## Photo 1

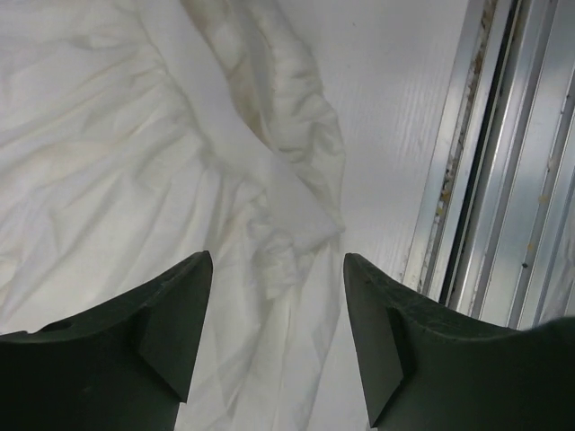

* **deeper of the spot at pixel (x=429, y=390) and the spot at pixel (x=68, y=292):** The spot at pixel (x=68, y=292).
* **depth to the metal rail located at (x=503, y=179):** 258 mm.
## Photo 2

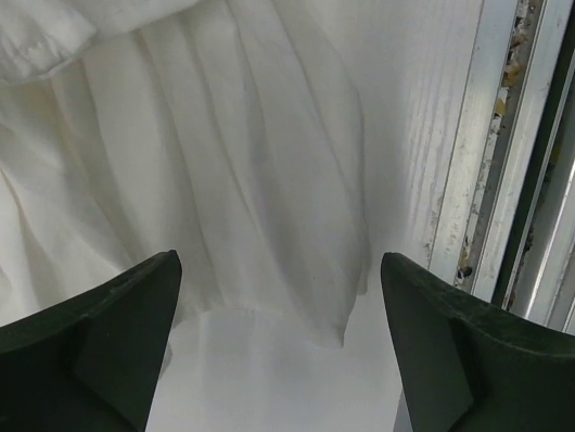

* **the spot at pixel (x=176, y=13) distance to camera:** 145 mm.
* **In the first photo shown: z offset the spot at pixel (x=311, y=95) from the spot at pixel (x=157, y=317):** 168 mm.
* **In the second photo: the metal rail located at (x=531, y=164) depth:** 166 mm.
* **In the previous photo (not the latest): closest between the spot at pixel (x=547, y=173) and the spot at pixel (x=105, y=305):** The spot at pixel (x=105, y=305).
